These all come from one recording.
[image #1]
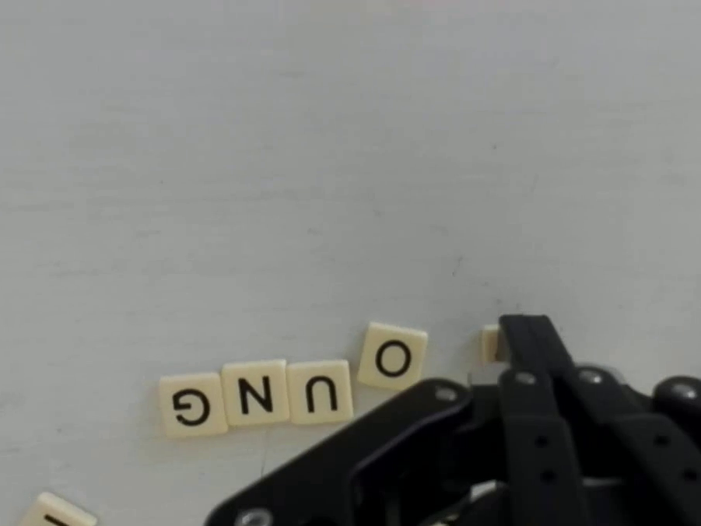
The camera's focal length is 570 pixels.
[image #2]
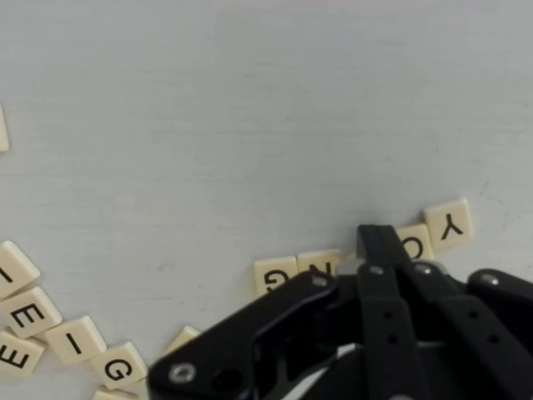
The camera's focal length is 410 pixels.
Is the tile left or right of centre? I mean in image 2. left
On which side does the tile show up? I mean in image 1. left
